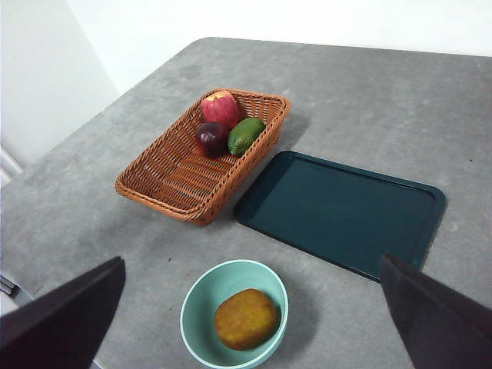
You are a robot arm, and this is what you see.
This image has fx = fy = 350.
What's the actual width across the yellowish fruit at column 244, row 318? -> 7.0 cm
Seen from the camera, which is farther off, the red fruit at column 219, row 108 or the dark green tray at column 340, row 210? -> The red fruit
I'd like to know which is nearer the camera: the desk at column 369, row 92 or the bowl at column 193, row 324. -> The bowl
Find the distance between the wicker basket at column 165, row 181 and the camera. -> 61.5 cm
